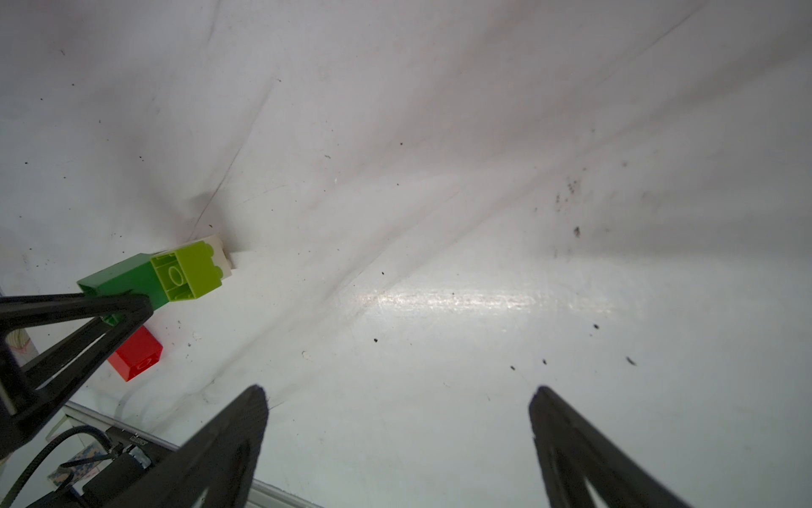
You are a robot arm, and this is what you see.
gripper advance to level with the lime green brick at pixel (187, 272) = 9.1 centimeters
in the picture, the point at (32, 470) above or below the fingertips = below
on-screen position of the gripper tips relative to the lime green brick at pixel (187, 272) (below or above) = below
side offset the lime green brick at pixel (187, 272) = left by 13.5 centimeters
